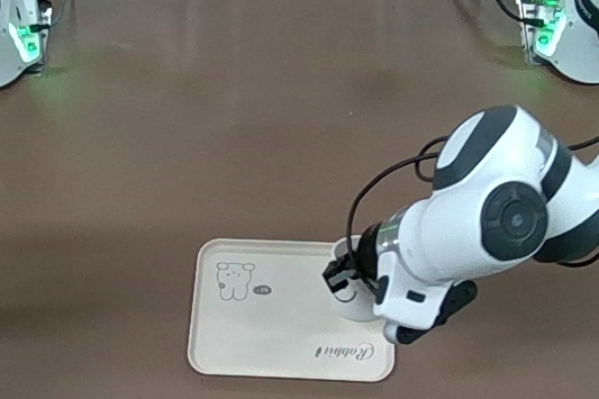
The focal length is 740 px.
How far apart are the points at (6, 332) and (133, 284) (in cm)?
20.4
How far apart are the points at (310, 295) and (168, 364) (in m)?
0.240
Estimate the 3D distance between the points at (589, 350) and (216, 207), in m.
0.612
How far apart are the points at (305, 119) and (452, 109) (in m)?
0.251
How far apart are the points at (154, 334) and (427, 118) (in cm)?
57.7
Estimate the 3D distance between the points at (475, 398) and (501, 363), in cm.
6.9
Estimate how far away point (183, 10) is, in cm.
132.7
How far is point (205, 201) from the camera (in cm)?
120.6
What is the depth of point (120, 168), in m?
1.227
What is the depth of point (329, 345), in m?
1.109
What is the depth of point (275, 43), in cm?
129.4
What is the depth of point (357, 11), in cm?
131.3
